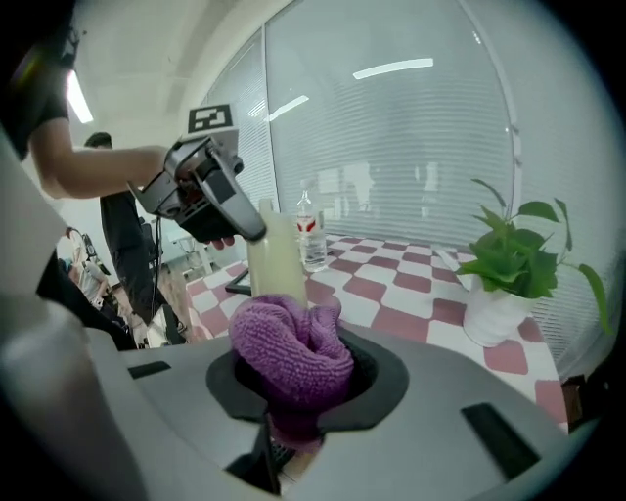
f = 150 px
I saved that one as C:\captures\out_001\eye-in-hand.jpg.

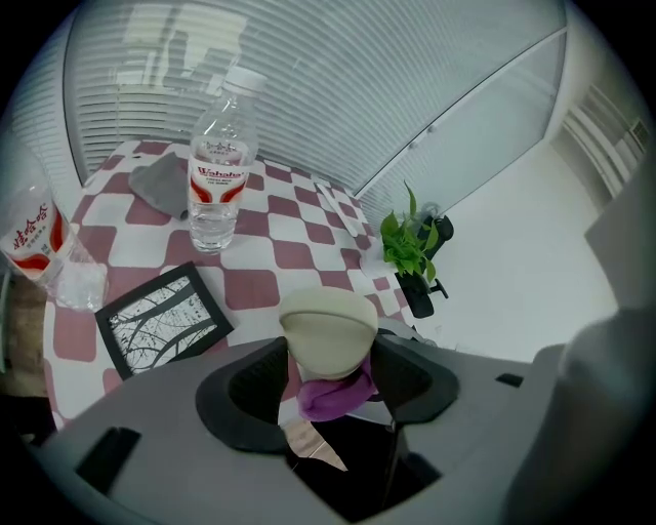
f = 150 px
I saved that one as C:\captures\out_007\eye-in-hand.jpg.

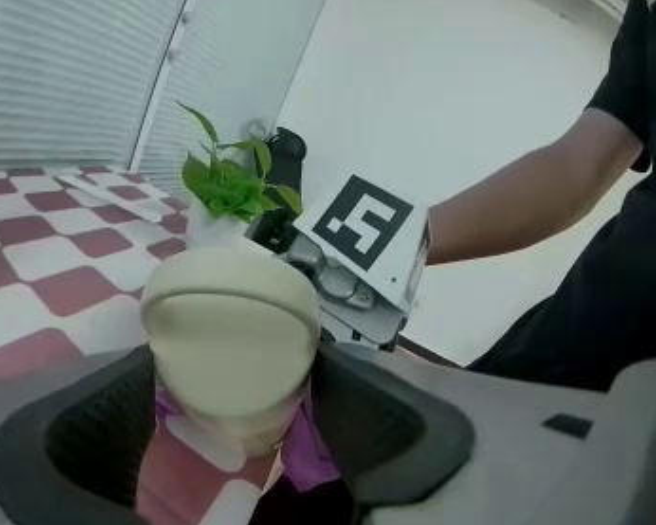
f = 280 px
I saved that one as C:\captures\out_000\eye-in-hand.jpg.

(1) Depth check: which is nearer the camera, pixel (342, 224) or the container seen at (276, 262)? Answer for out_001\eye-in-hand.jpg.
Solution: container seen at (276, 262)
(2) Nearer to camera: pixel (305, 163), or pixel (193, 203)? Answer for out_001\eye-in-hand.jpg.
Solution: pixel (193, 203)
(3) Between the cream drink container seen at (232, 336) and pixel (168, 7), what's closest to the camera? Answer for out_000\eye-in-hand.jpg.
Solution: cream drink container seen at (232, 336)
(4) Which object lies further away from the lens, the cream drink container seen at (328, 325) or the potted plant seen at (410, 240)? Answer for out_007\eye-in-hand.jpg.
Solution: potted plant
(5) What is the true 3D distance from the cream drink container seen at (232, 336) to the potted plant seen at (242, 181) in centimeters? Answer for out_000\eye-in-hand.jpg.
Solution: 33.9
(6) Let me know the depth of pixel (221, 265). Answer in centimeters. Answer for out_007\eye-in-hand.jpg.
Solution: 20.9
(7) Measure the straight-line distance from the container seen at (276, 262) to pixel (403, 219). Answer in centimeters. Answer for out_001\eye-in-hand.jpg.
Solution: 56.0
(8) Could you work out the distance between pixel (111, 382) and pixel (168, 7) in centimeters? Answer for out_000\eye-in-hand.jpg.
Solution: 81.4
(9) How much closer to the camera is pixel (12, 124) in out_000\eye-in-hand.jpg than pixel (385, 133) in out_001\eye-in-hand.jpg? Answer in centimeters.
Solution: 17.7
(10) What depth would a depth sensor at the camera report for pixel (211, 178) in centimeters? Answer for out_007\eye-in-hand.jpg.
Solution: 10.7
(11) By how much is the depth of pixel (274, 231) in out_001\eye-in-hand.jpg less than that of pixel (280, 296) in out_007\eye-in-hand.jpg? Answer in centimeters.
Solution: 9.6
